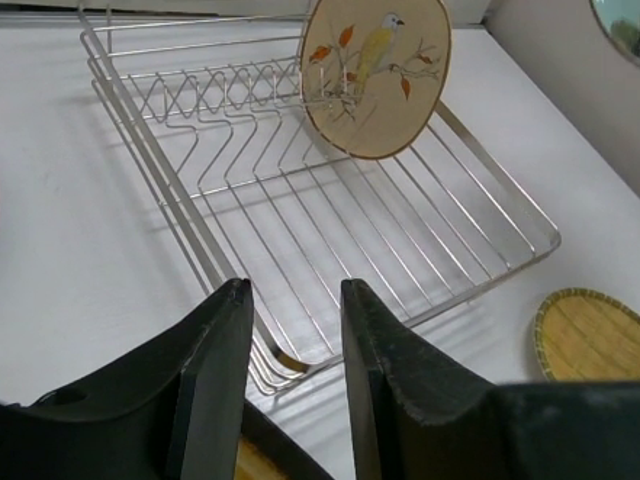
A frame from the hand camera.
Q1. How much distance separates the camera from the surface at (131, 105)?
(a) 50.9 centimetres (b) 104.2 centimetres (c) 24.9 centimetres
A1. a

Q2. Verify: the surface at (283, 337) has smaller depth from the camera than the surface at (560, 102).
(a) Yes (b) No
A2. a

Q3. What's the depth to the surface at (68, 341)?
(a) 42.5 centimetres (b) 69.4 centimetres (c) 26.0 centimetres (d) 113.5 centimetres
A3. a

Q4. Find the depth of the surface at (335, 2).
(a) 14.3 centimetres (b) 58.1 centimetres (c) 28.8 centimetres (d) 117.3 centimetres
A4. b

